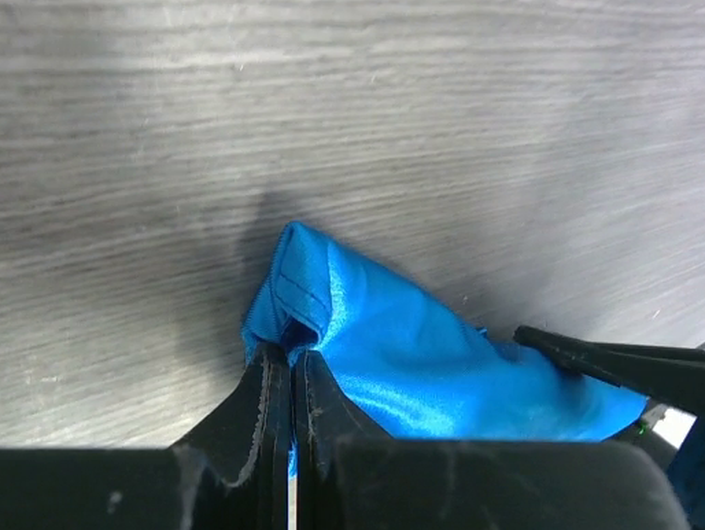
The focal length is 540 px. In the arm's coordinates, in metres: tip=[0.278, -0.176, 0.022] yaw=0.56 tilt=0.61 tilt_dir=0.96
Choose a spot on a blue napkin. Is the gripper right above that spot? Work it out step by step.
Blue napkin: at (427, 374)
Where the gripper would land: (267, 332)
Error right in the image ≈ 0.046 m
Error up in the image ≈ -0.023 m
Image right, in the arm's axes = (cos(yaw), sin(yaw)) = (cos(0.56), sin(0.56)) = (0.847, 0.531)
Image up, in the arm's axes = (-sin(yaw), cos(yaw)) = (-0.531, 0.847)
Move = error right · image right + error up · image up = 0.046 · (0.847, 0.531) + (-0.023) · (-0.531, 0.847) = (0.051, 0.005) m
New position = tip + move = (0.278, -0.176) + (0.051, 0.005) = (0.329, -0.171) m
Distance to move = √(0.051² + 0.005²) = 0.051 m
Lined up (within 0.02 m)? 0.051 ≥ 0.02, so no
